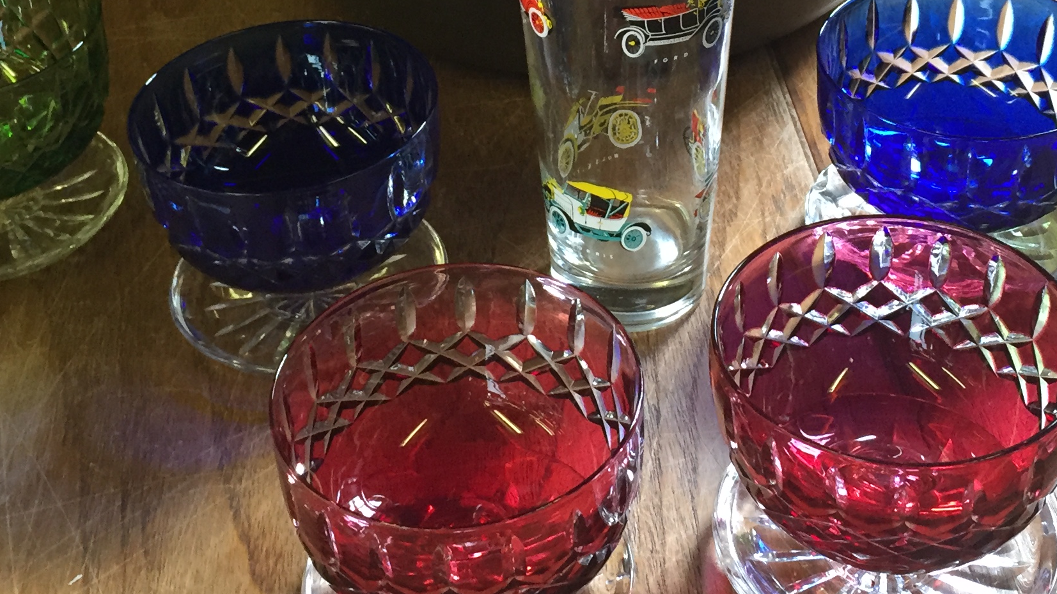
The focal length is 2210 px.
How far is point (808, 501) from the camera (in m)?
0.51
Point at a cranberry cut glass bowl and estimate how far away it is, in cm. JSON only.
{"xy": [892, 441], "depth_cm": 56.1}
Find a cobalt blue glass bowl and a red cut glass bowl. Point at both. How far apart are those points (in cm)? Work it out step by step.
Cobalt blue glass bowl: pixel (288, 174), depth ≈ 64.7 cm
Red cut glass bowl: pixel (463, 485), depth ≈ 55.6 cm
Offset across the image ≈ 9.2 cm
Depth offset = 64.7 - 55.6 = 9.1 cm
Straight-line distance = √(offset across the image² + depth offset²) = √(9.2² + 9.1²) = 12.9 cm
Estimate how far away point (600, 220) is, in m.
0.62
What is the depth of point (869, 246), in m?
0.57
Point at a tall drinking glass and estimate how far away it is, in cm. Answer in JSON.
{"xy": [628, 20], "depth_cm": 58.8}
